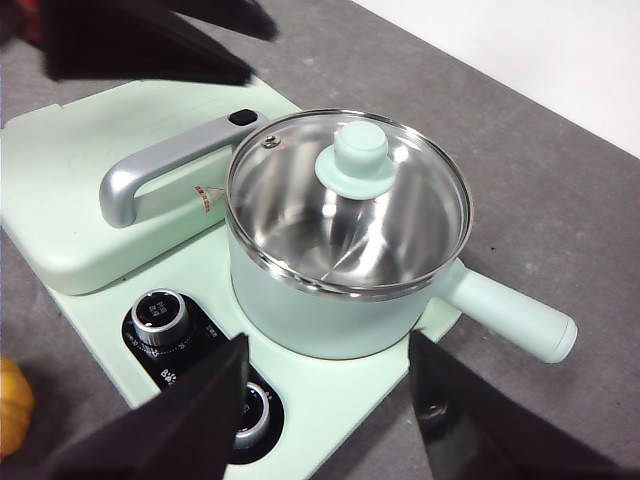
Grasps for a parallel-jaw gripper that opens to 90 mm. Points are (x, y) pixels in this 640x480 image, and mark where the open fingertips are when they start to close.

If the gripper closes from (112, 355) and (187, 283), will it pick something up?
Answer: No

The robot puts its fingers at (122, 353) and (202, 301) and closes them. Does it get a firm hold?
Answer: No

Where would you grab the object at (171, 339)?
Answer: [[154, 283], [171, 366]]

